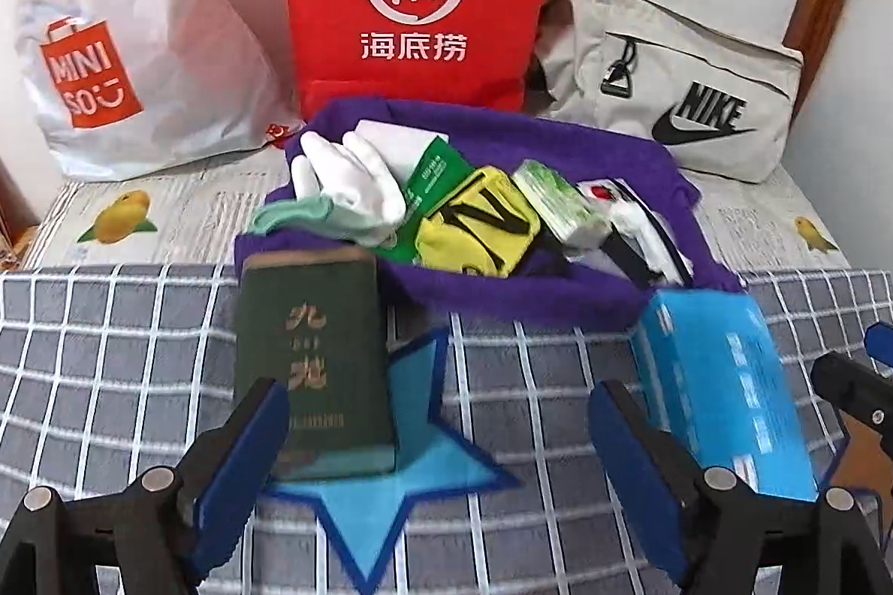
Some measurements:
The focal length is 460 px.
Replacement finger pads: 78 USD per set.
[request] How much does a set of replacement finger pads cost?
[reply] A set costs 78 USD.
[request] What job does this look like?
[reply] Looks like sorting or packing small items, though one frame doesn't confirm it.
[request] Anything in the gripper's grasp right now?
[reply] Nothing is visibly held between the blue-padded fingers.
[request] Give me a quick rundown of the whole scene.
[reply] A purple cloth holder with gloves, a yellow item and some packets sits on a grey checked cloth, with a dark green box and a blue box in front of it. Behind it are a white Miniso bag, a red bag with white Chinese text and a pale Nike bag. Black gripper parts with blue pads show along the bottom and right edges.
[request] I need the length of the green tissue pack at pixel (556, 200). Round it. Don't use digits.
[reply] Nine centimetres
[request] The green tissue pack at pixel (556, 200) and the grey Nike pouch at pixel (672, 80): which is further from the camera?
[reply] The grey Nike pouch
